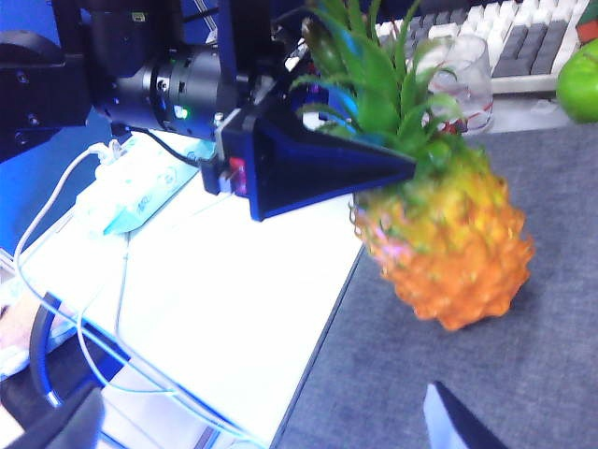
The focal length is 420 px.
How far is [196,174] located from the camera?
2.196ft

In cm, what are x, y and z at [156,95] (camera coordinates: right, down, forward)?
(-8.8, -7.6, 25.5)

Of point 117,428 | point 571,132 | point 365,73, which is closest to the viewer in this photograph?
point 365,73

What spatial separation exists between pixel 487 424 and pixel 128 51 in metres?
0.30

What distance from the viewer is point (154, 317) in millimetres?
472

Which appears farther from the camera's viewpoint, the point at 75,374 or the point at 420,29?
the point at 75,374

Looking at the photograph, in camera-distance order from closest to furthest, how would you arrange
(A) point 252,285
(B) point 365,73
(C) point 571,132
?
(B) point 365,73
(C) point 571,132
(A) point 252,285

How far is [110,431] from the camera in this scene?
1.38 m

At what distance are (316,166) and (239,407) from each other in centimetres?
22.6

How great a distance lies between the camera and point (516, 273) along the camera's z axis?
26.1 centimetres

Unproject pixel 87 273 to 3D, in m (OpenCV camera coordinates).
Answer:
(-0.301, 0.070, 0.593)

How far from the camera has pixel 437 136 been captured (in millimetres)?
242

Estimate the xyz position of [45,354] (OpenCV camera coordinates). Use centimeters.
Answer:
(-50.3, 25.4, 82.8)

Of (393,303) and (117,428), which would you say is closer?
(393,303)

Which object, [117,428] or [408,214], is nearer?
[408,214]

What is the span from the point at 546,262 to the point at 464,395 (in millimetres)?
116

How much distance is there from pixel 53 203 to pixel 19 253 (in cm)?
10.0

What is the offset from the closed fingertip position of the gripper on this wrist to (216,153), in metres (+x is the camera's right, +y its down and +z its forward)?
(-0.034, -0.071, 0.111)

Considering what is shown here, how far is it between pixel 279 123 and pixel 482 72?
312 mm

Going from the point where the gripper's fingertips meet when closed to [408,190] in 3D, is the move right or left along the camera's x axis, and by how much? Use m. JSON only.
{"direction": "right", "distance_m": 0.067}

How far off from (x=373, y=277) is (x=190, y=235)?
28.5 cm

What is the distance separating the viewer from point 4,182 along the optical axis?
68.6cm

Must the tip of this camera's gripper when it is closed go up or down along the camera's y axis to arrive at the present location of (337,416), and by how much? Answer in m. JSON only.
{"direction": "down", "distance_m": 0.097}

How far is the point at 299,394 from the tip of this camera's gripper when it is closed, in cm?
24.4

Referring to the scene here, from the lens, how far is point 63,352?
999mm

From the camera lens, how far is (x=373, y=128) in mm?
234

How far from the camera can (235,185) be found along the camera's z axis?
0.683ft
